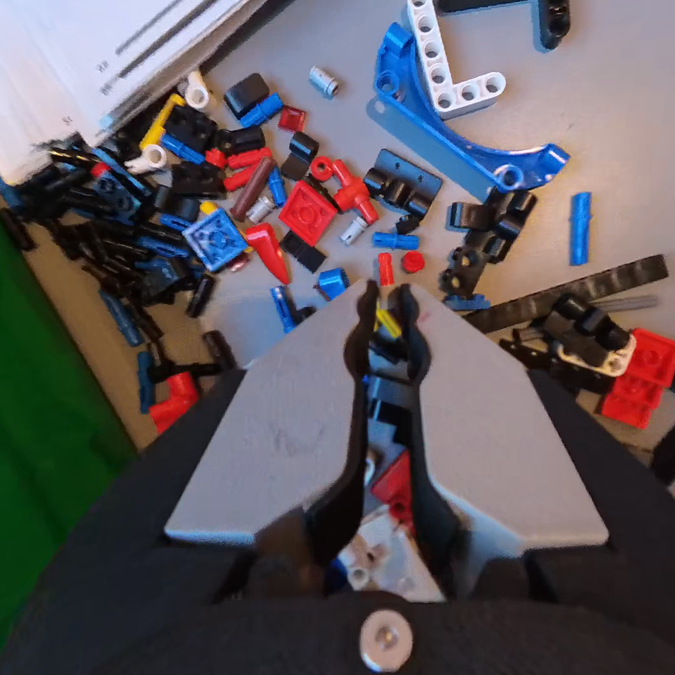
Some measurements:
please estimate depth for point (426, 63)
A rough figure will do.
about 139 mm

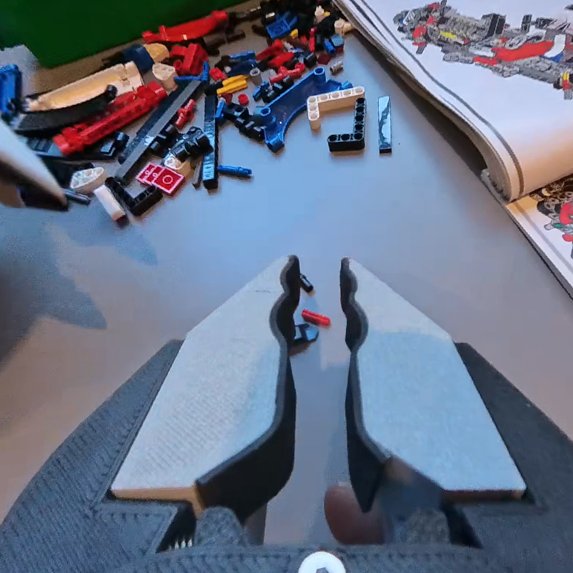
please estimate depth for the small red pin at (316, 317)
A rough figure will do.
about 206 mm

